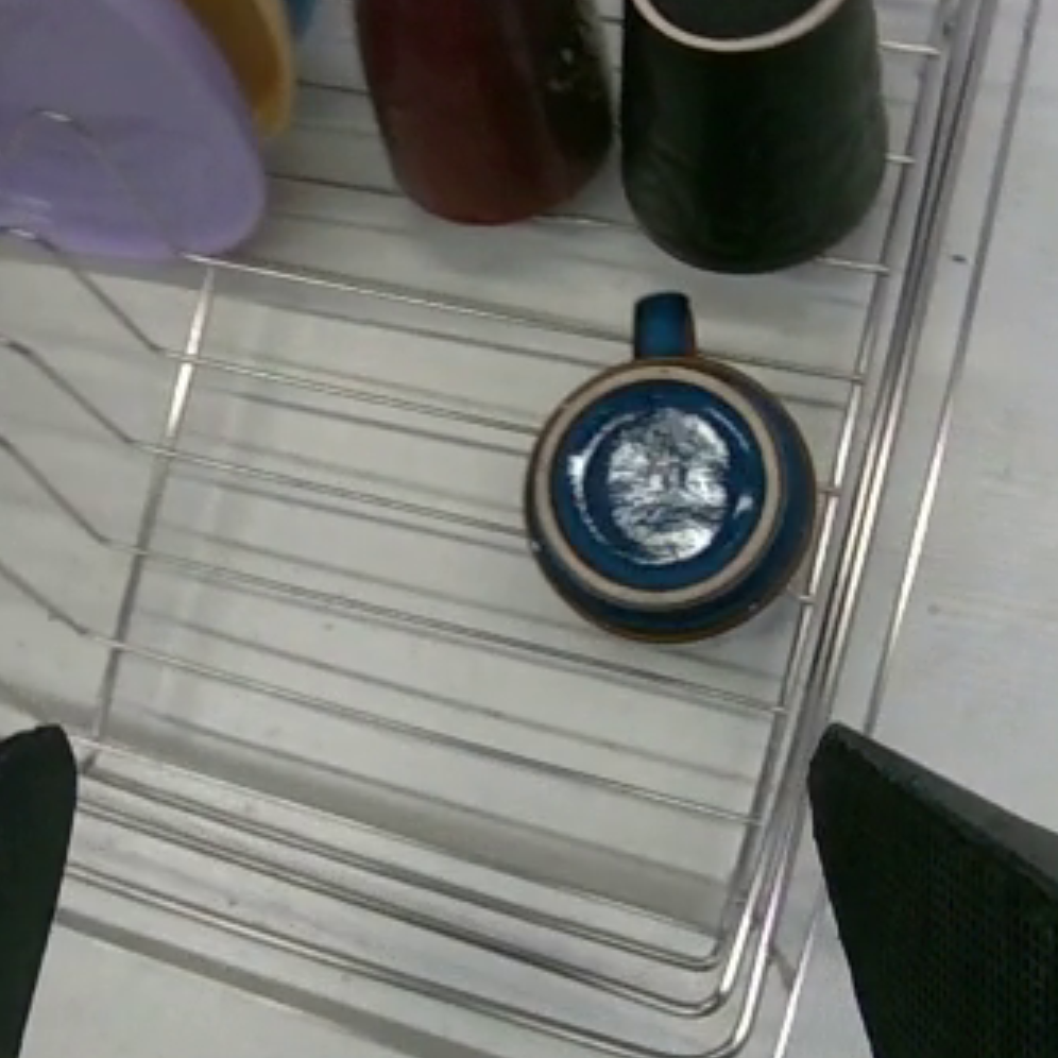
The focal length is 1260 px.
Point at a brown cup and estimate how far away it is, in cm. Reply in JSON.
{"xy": [476, 27], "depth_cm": 28.6}
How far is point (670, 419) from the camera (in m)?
0.26
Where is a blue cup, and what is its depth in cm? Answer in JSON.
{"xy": [667, 489], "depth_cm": 25.7}
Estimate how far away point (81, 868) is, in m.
0.40
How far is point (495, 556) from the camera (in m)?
0.37
